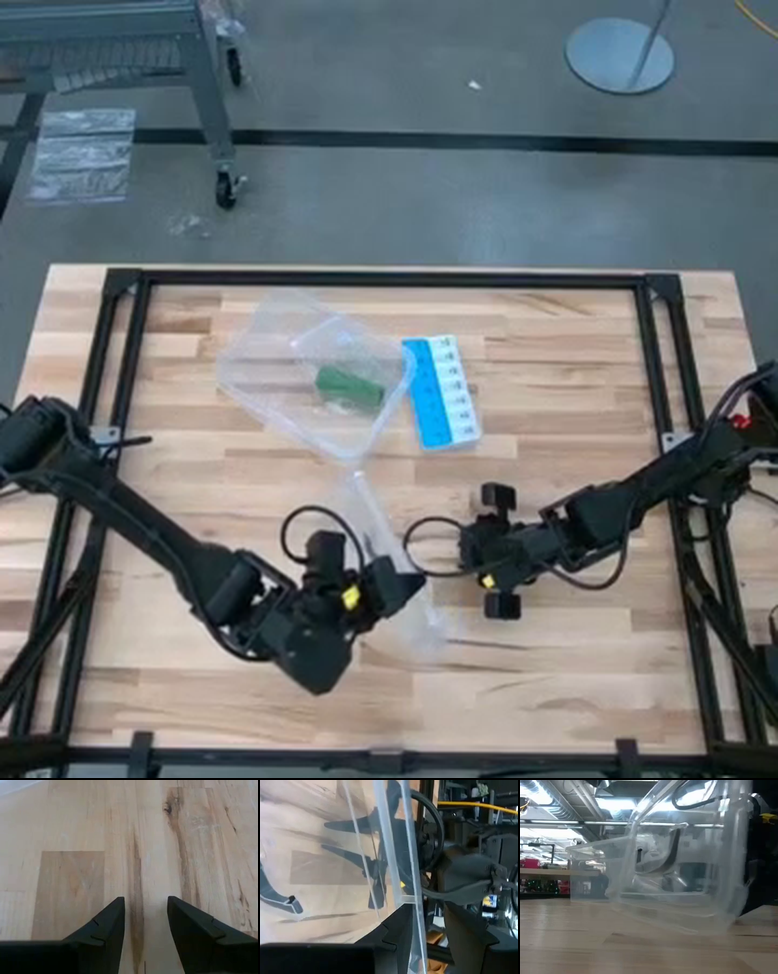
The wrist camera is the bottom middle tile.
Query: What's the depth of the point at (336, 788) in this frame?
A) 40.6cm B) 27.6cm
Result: B
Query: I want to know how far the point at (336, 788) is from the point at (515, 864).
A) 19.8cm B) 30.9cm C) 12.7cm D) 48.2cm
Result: B
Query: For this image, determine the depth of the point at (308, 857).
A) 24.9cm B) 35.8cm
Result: A
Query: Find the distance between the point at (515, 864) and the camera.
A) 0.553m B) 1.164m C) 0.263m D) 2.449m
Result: C
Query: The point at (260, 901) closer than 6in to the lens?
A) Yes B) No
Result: B
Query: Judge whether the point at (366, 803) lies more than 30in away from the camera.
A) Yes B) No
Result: B
